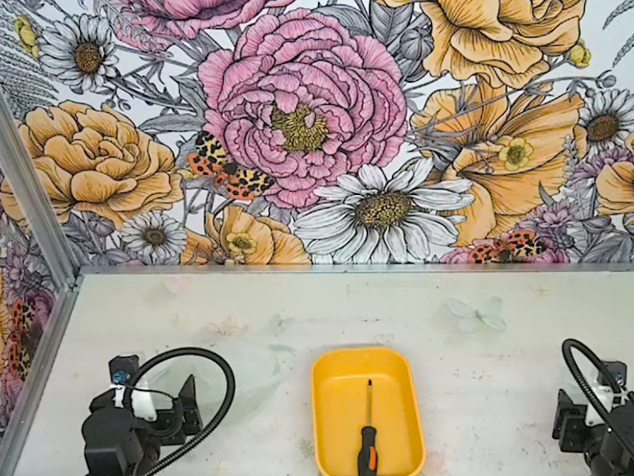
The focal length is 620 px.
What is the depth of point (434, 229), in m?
1.213
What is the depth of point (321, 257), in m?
1.268
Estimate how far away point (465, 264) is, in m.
1.289
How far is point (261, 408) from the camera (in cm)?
104.0
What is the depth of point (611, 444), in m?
0.751
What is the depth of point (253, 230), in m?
1.210
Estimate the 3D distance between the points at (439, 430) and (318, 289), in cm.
38.7
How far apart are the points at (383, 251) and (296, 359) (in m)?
0.307
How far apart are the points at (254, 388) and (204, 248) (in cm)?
34.5
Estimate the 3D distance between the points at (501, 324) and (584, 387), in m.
0.482
